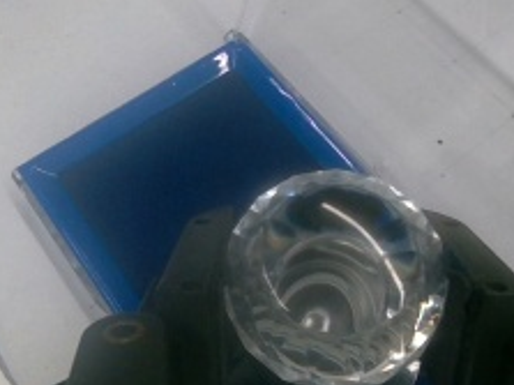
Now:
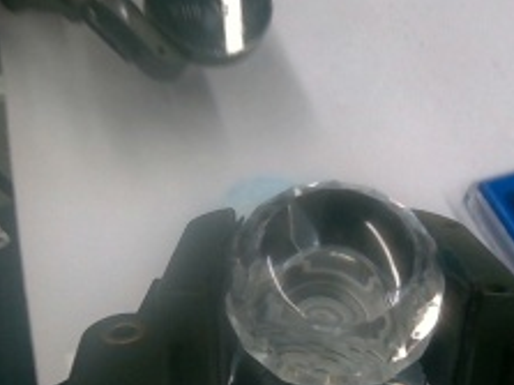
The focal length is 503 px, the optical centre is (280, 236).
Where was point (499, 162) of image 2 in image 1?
[91, 112]
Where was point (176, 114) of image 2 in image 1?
out of view
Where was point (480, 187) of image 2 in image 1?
[24, 171]
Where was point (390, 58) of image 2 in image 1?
out of view
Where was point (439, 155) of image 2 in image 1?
[4, 126]
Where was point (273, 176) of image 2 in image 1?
out of view
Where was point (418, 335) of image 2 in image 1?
moved
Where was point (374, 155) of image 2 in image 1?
out of view
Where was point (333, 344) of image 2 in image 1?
moved
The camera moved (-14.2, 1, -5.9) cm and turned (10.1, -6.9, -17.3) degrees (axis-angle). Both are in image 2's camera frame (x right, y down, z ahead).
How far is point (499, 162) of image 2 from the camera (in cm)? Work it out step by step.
Same point in image 1: (91, 112)
Lens distortion: small
With the camera's turn undone = (91, 112) rotated by (-10.1, 6.9, 17.3) degrees = (191, 166)
Shift in x = 191 − 499 = -308 px
Pixels from centre = 191 − 280 = -89 px
Depth = (focal length × move right − pixels from centre × move ahead) ÷ shift = (503 × (-14.2) − (-89) × (-5.9)) ÷ (-308) = (-7142.6 − 525.1) ÷ (-308) = -7667.7 ÷ (-308) = 24.9 cm
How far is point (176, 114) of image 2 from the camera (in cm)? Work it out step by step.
Same point in image 1: out of view, so can't triangulate
Depth by eye ≈ 25.4 cm
